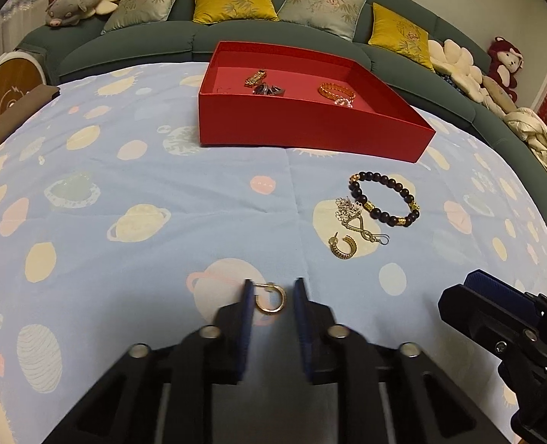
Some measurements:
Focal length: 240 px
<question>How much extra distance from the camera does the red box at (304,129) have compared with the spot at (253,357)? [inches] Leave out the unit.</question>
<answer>3.4</answer>
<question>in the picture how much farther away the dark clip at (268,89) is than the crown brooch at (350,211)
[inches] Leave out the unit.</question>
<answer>3.3</answer>
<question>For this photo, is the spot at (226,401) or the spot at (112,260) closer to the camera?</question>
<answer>spot at (226,401)</answer>
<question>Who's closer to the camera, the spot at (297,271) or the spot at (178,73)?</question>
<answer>spot at (297,271)</answer>
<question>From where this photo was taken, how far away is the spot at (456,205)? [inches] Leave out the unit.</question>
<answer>8.3</answer>
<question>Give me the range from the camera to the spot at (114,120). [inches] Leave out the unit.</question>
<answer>8.2</answer>
